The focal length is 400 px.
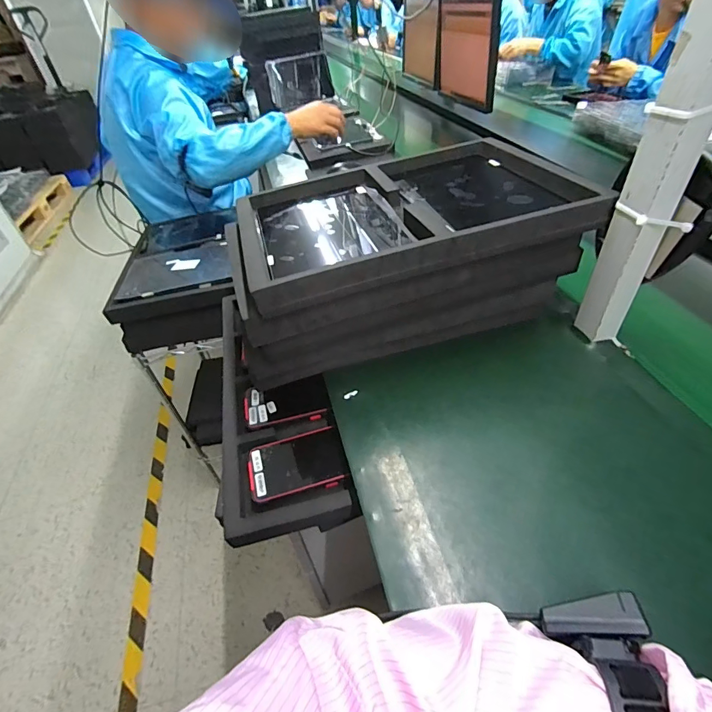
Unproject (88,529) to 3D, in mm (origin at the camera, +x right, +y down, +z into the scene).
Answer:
(-824, 535, 1242)

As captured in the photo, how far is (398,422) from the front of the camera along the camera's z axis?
19.42 inches

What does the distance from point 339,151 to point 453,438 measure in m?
1.049

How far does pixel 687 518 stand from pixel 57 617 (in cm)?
140.1

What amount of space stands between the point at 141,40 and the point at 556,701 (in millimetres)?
1508

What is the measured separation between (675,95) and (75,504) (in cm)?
167.7

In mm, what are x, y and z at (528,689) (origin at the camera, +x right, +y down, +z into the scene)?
(107, 206, 249)

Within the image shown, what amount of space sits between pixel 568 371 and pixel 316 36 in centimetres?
193.9

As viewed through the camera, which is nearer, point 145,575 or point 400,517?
point 400,517

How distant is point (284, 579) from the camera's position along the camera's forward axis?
3.563ft

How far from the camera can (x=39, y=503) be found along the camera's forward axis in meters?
1.302

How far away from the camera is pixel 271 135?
98.1cm

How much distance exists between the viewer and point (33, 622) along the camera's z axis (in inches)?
42.16

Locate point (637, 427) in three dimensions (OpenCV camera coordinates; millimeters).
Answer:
(314, 79, 449)

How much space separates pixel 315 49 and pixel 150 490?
1.941 m

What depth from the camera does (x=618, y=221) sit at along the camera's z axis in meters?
0.457

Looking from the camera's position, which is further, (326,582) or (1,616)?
(1,616)

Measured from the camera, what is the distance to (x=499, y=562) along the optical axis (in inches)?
14.65

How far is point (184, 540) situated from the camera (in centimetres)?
117.8

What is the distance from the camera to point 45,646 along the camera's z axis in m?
1.029

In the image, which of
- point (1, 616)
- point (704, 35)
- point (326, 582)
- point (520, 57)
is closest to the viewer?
point (704, 35)

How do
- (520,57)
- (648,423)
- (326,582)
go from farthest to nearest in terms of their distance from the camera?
(520,57)
(326,582)
(648,423)

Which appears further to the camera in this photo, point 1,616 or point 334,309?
point 1,616
